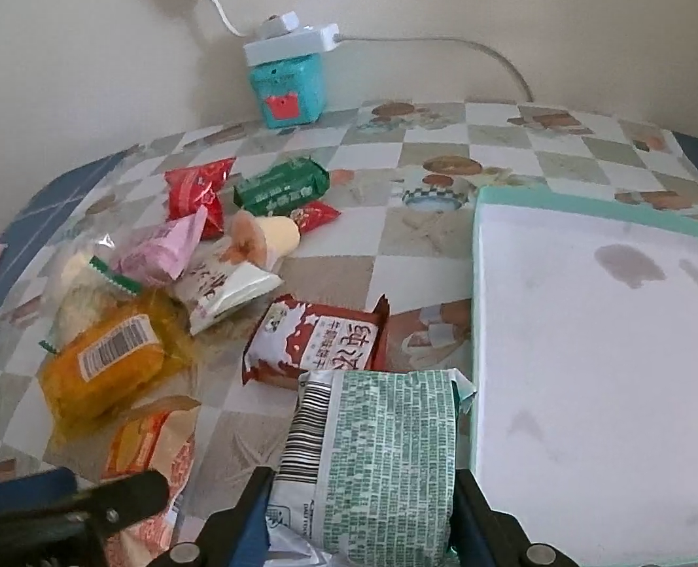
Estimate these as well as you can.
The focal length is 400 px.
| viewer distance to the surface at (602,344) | 19 centimeters |
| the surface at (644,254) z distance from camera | 24 centimeters |
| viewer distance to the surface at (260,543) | 8 centimeters |
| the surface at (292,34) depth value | 42 centimeters |
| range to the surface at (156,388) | 22 centimeters |
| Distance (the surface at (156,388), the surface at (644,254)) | 35 centimeters |
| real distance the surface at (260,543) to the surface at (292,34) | 50 centimeters |
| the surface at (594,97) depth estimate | 44 centimeters |
